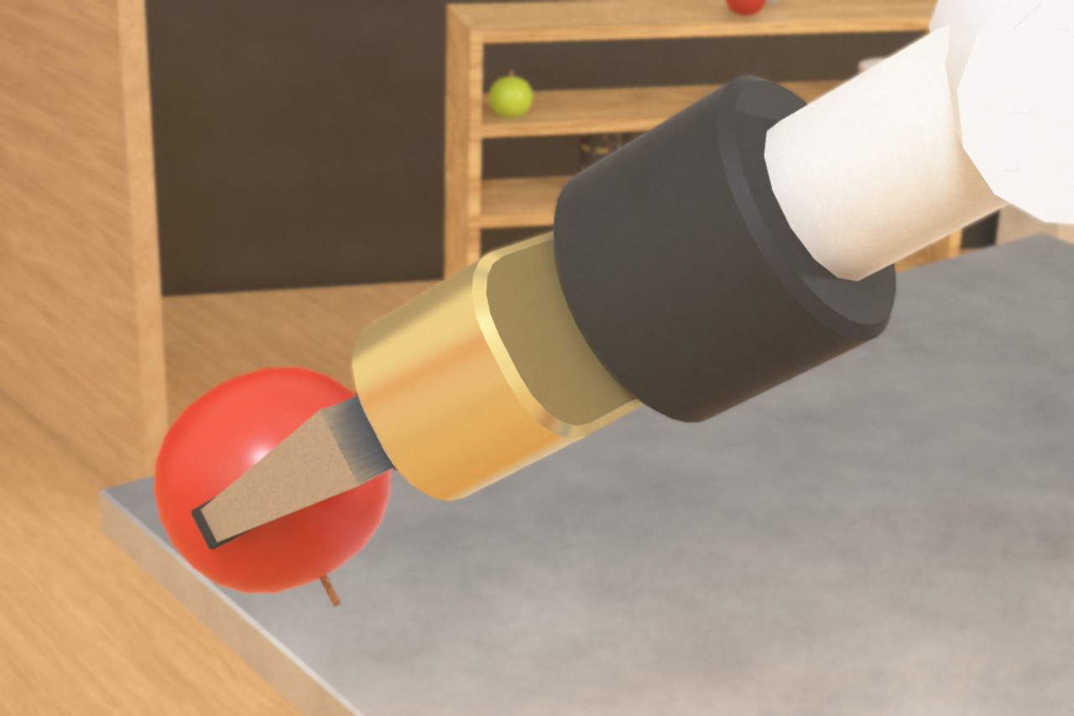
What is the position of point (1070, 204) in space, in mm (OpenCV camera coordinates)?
(116, -33, 404)

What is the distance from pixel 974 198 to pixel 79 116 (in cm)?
232.5

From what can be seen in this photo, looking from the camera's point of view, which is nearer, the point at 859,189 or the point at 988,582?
the point at 859,189

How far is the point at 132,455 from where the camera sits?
2.721m

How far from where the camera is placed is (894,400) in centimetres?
121.8

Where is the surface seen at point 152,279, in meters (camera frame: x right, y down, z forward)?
(-0.537, -0.109, 2.595)

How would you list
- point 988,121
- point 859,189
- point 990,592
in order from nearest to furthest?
point 988,121 < point 859,189 < point 990,592

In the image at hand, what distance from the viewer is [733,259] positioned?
0.436 metres

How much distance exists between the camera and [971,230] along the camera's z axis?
12.808 feet

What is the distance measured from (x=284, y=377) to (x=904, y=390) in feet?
2.458

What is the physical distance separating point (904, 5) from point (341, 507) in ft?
7.956

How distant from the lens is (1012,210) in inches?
150.65

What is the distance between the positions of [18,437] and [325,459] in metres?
2.610

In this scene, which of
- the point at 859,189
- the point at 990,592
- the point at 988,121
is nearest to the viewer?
the point at 988,121

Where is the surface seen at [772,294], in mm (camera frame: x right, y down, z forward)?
(55, -15, 437)

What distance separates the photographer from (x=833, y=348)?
45.3 cm

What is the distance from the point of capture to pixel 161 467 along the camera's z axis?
554 mm

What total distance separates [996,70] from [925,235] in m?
0.055

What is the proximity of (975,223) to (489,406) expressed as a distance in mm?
3593

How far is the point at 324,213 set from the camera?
3.553 metres

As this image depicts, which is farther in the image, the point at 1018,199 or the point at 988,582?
the point at 988,582

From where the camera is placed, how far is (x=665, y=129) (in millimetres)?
460
